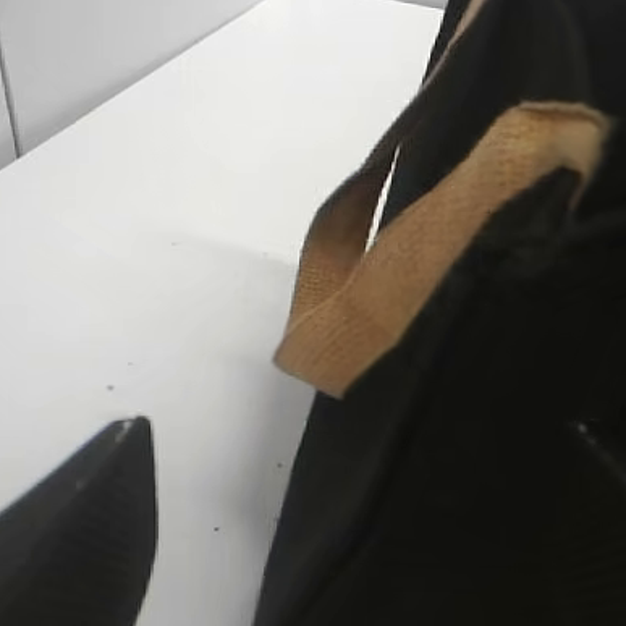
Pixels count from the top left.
(1) Shift needed to aim at the bag located at [570, 469], excluding any forward motion, in centimetres?
Solution: right by 2.9 cm and up by 1.0 cm
(2) At what distance from the camera does the bag located at [570, 469] appear, in centimetres?
Solution: 10.7 cm
